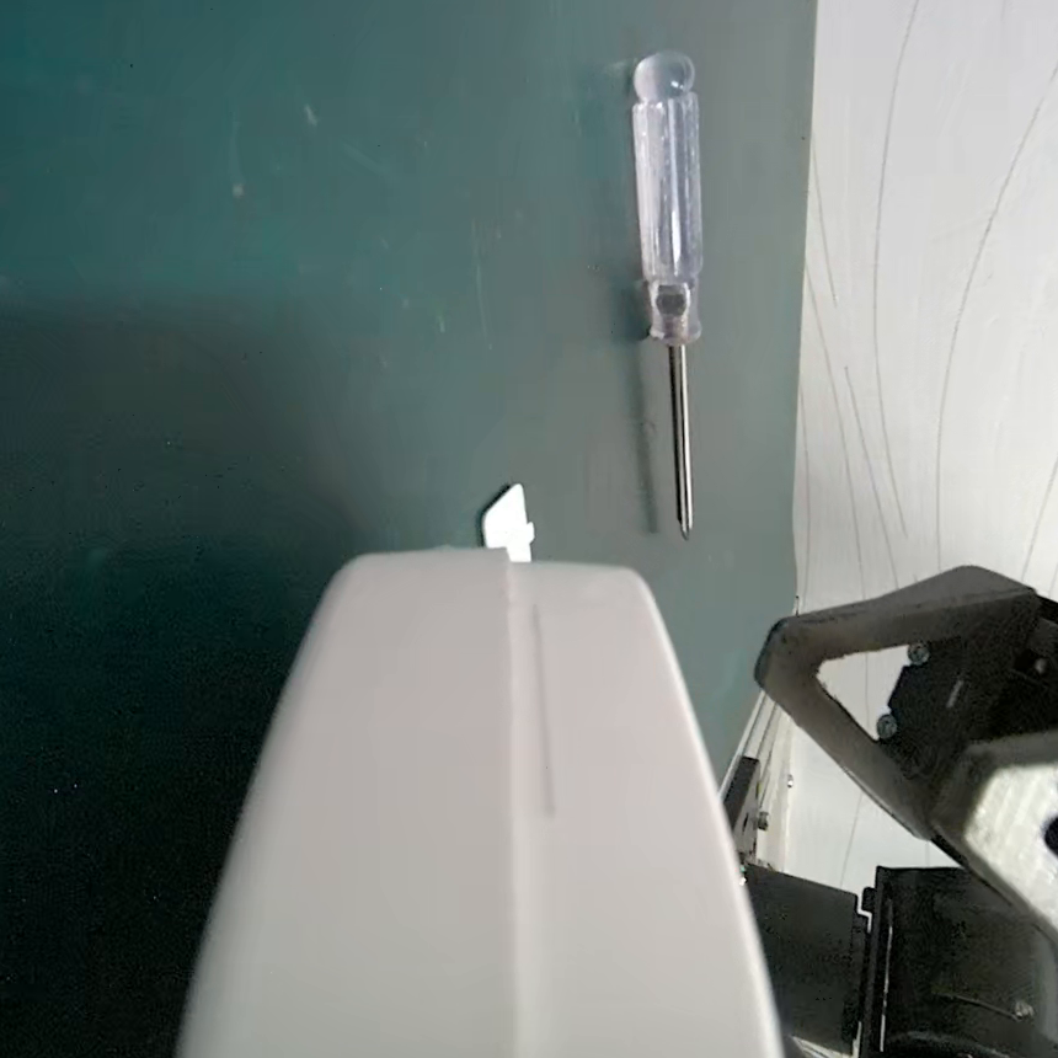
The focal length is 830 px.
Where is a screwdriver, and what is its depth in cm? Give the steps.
Pixel: (666, 71)
Endpoints: (662, 52), (680, 530)
Size in pixels = √((680 − 662)² + (530 − 52)²) = 478 px
Physical size ≈ 14.1 cm
Distance from the camera = focal length × physical size ÷ size in pixels = 830 × 14.1 ÷ 478 = 24.5 cm
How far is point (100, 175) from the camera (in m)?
0.082
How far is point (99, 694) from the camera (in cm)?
8.7
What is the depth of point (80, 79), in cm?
7.9
